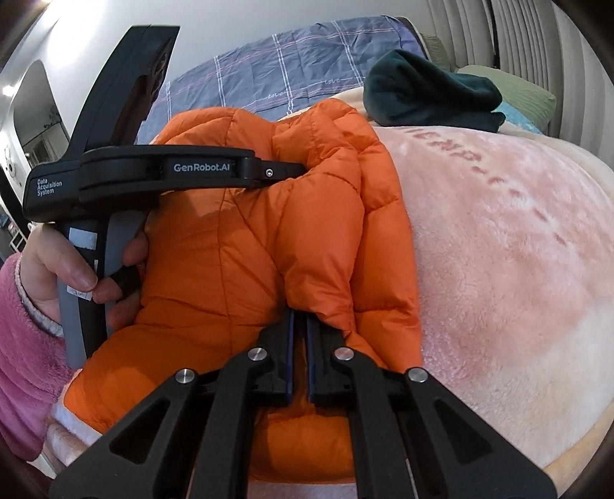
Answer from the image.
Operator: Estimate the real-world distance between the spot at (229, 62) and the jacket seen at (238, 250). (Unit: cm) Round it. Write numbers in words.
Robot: One hundred twenty-one centimetres.
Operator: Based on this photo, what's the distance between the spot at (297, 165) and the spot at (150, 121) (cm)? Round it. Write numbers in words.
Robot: One hundred thirty-one centimetres.
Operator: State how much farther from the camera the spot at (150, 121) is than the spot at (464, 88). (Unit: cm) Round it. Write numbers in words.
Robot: Seventy-one centimetres.
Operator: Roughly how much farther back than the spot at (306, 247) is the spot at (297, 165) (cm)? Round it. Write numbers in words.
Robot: Five centimetres.
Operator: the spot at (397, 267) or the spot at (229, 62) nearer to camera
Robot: The spot at (397, 267).
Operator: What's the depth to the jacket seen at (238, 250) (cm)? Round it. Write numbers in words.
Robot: Eleven centimetres.
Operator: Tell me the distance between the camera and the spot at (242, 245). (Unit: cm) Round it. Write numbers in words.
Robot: Eleven centimetres.
